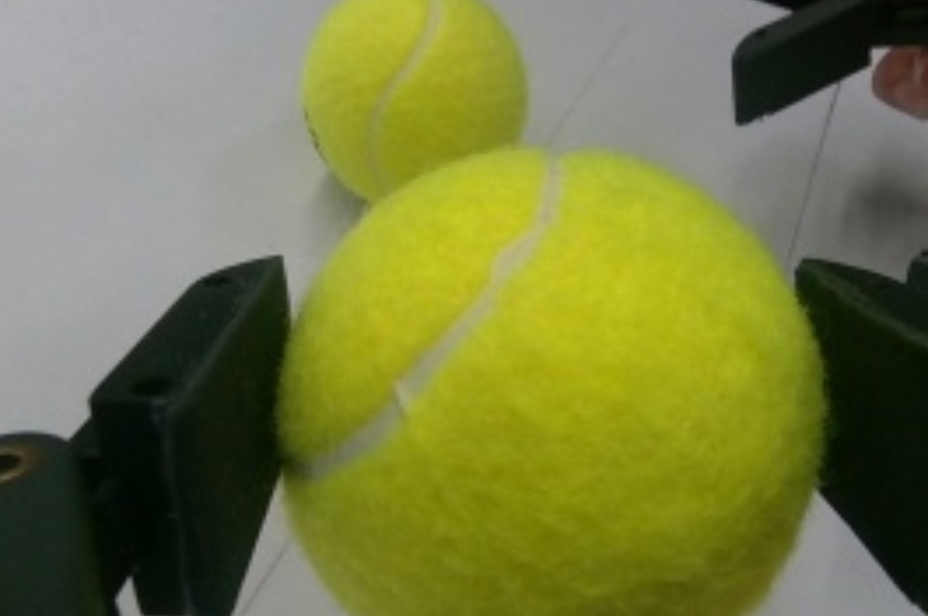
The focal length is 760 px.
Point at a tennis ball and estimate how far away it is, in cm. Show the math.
Location: (414, 75)
Opposite edges: (309, 118), (509, 33)
Apparent size = √((509 − 309)² + (118 − 33)²) = 217 px
Real size ≈ 6.0 cm
Depth = focal length × real size ÷ apparent size = 760 × 6.0 ÷ 217 = 21.0 cm
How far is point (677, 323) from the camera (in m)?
0.078
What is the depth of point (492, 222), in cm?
8.4
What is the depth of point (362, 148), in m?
0.206
